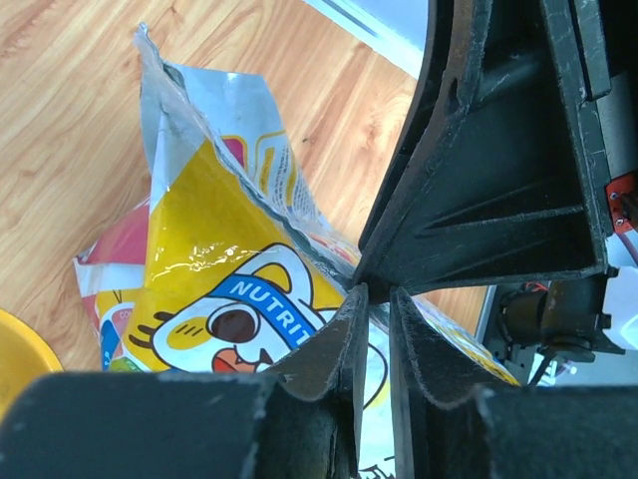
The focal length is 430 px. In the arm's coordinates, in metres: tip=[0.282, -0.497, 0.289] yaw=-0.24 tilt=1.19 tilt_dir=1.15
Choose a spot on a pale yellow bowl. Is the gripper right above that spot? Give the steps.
Pale yellow bowl: at (3, 356)
Going straight down, the gripper lands at: (256, 333)
Gap right in the picture: about -0.171 m
Gap up in the picture: about -0.023 m
Picture right, in the arm's axes = (cos(yaw), sin(yaw)) = (cos(-0.24), sin(-0.24)) = (0.971, -0.238)
Picture up, in the arm's axes = (-sin(yaw), cos(yaw)) = (0.238, 0.971)
Move = gap right * picture right + gap up * picture up = -0.171 * (0.971, -0.238) + (-0.023) * (0.238, 0.971) = (-0.172, 0.018) m
Goal = tip + move = (0.282, -0.497) + (-0.172, 0.018) = (0.110, -0.479) m
Length of the move = sqrt((-0.172)^2 + 0.018^2) = 0.173 m
Lined up (within 0.02 m)? 0.173 >= 0.02, so no
